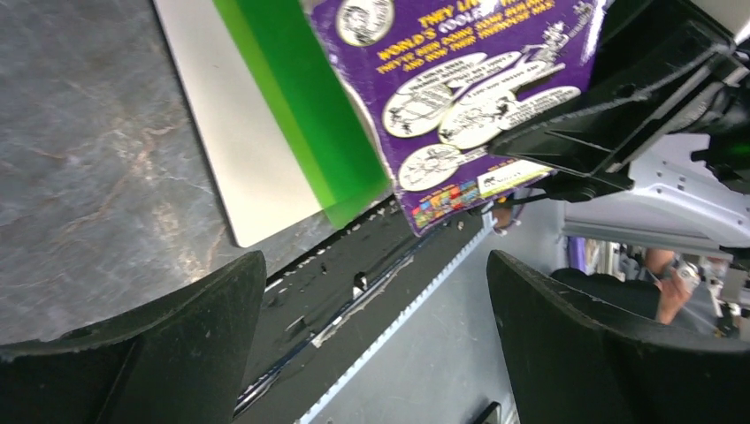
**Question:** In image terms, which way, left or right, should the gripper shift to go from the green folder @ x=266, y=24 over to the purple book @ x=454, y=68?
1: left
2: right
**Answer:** 2

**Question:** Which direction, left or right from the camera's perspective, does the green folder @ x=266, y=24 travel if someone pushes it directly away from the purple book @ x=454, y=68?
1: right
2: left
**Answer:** 2

